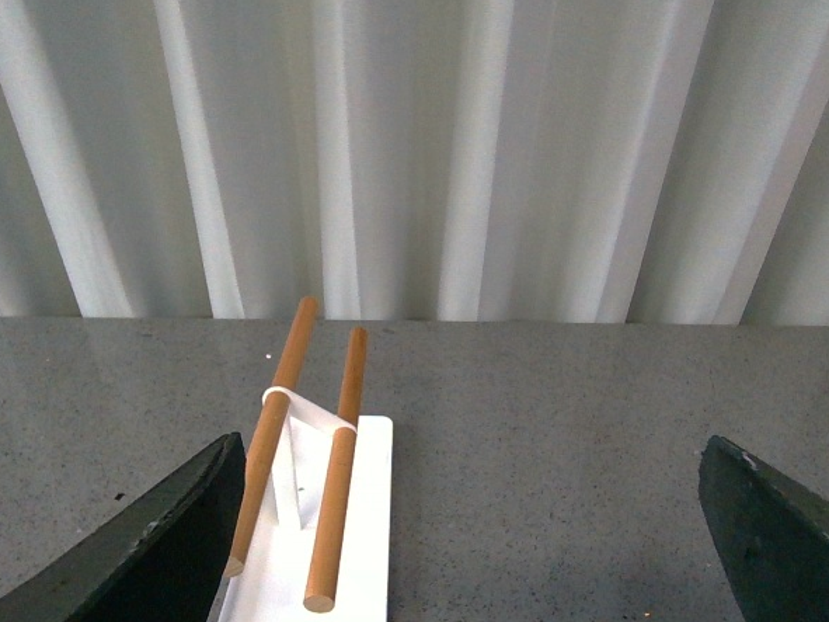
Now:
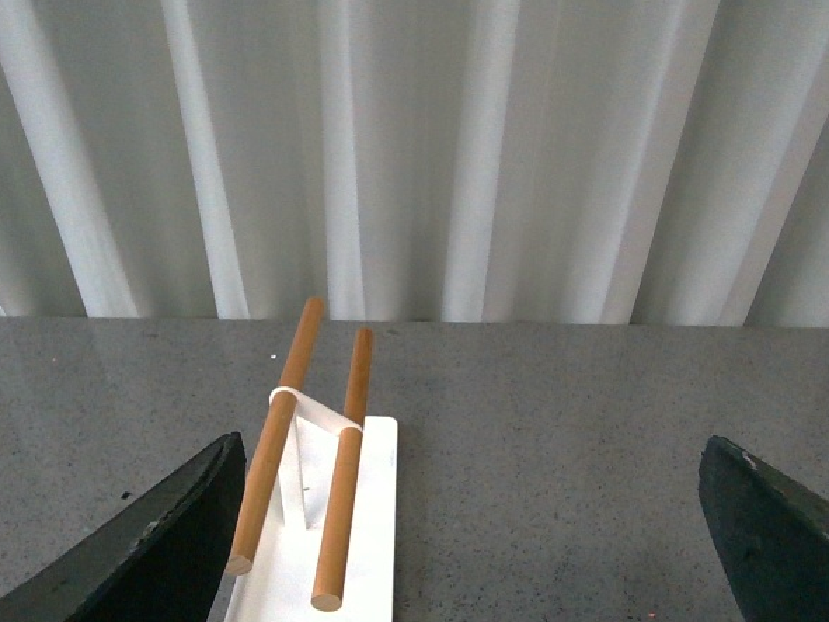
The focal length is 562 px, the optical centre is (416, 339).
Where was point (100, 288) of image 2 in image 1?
[94, 288]
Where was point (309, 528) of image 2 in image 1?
[303, 528]
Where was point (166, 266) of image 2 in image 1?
[160, 265]
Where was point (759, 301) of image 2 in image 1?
[755, 299]
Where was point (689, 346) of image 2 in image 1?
[685, 344]
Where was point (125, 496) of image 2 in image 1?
[119, 497]
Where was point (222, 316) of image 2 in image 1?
[217, 316]
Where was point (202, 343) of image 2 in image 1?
[197, 343]
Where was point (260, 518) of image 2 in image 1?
[252, 518]
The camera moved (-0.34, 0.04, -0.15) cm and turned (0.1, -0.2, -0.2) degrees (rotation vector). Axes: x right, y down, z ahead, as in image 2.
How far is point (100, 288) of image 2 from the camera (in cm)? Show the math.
Match in image 1: (94, 288)
Lens distortion: small
Corrected for the turn = (94, 288) rotated by (-0.1, 0.2, 0.2) degrees = (97, 288)
Disparity in x = 97 − 100 = -3 px, too small to triangulate
Depth ≈ 66.0 cm
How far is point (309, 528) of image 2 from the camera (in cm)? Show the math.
Match in image 1: (303, 528)
Lens distortion: small
Corrected for the turn = (303, 528) rotated by (-0.1, 0.2, 0.2) degrees = (304, 529)
Disparity in x = 304 − 309 = -5 px, too small to triangulate
Depth ≈ 42.8 cm
